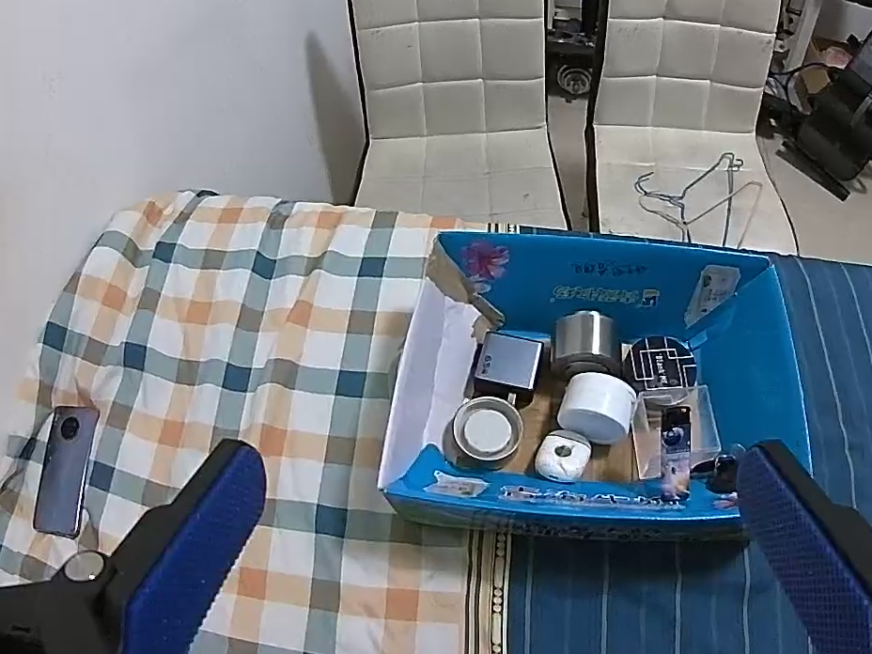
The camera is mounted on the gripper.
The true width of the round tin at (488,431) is 6.9 cm.
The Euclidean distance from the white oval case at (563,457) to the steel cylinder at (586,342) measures 10.9 cm.
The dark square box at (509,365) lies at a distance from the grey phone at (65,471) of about 52.1 cm.
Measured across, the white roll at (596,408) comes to 6.8 cm.
